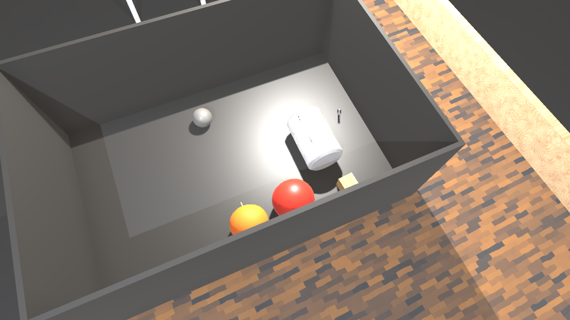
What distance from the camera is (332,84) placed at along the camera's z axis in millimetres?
817

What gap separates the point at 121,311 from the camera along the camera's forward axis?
527 millimetres

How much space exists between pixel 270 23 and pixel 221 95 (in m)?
0.190

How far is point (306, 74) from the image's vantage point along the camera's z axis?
827 millimetres

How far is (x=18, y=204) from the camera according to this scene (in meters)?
0.468

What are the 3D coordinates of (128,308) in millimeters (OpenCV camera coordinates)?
(-231, 219, 530)

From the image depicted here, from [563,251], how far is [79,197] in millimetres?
916

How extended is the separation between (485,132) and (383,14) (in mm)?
390

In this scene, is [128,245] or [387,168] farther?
[387,168]

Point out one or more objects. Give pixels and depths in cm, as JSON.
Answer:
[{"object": "ball", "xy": [202, 117], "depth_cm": 72.7}, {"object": "can", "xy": [314, 138], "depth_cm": 67.4}]

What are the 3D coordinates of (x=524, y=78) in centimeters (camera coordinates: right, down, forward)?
(131.5, -44.9, 197.0)

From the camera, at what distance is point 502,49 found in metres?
2.053

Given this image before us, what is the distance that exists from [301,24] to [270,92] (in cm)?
15.8

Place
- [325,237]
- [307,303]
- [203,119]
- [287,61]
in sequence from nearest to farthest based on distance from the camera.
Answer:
1. [307,303]
2. [325,237]
3. [203,119]
4. [287,61]

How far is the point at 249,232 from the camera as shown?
44.9cm

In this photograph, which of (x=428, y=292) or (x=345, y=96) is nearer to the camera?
(x=428, y=292)

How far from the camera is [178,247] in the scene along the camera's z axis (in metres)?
0.651

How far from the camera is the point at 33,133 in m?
0.588
